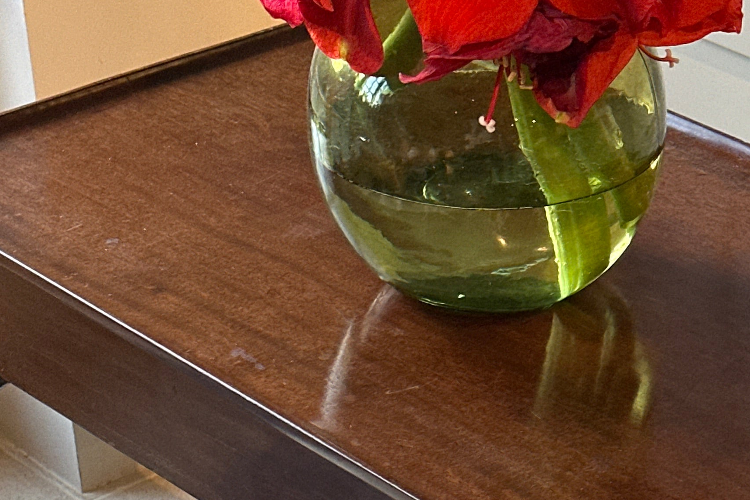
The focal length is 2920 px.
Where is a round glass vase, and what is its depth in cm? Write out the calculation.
Location: (480, 173)
Endpoints: (313, 141), (646, 208)
Apparent size = sqrt((646 - 313)**2 + (208 - 141)**2) = 340 px
Real size ~ 21.9 cm
Distance from the camera = focal length * real size / apparent size = 2920 * 21.9 / 340 = 188.1 cm
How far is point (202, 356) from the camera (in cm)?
190.7
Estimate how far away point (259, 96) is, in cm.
220.1
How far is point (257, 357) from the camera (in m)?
1.913
